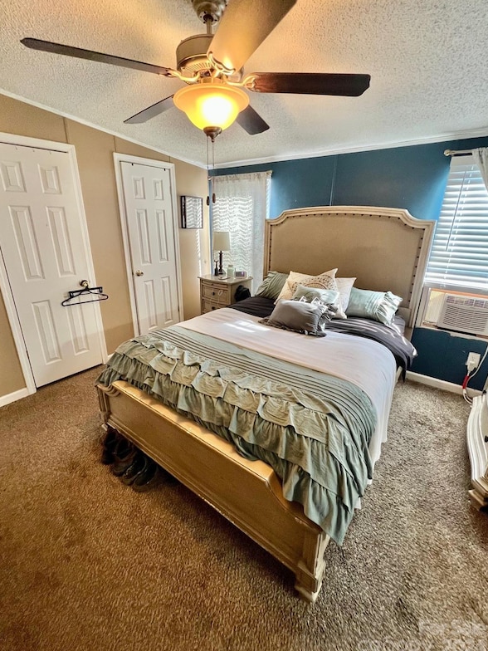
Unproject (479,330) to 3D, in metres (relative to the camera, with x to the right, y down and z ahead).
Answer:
(2.06, 0.03, 2.38)

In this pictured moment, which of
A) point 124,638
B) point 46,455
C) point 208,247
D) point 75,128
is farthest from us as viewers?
point 208,247

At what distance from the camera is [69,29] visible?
123cm

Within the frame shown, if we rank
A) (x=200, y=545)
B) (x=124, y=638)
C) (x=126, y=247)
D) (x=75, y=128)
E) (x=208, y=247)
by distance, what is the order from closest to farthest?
(x=124, y=638) → (x=200, y=545) → (x=75, y=128) → (x=126, y=247) → (x=208, y=247)

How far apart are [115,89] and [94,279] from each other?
1.67m

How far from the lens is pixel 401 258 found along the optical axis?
255 centimetres

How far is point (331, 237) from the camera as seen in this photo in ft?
9.29

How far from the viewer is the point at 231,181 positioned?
11.6 feet

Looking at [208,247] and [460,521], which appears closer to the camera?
[460,521]

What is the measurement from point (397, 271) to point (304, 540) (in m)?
2.37

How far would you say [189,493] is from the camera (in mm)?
1664

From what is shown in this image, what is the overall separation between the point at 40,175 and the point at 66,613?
2.88 metres

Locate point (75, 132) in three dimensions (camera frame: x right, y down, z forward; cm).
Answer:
(-155, -178, 234)

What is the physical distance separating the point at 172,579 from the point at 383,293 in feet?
8.20

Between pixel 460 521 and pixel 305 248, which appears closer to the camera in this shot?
pixel 460 521

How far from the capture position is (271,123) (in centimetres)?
220

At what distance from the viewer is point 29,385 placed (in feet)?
8.12

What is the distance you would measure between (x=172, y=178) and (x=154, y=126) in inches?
33.4

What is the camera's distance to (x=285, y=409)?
48.2 inches

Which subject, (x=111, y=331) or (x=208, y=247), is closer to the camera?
(x=111, y=331)

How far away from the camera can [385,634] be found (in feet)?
3.70

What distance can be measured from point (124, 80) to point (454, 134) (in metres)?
2.63

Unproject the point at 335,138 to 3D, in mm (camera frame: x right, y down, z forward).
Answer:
(866, -1786, 2464)
